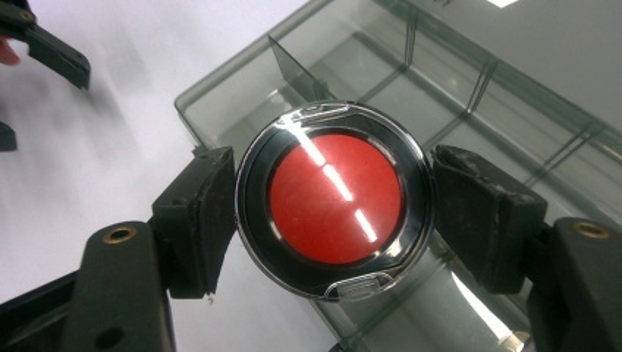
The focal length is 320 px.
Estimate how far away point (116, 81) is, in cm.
25.1
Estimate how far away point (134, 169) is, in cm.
21.3
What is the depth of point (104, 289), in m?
0.053
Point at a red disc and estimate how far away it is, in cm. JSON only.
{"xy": [335, 195], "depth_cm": 8.7}
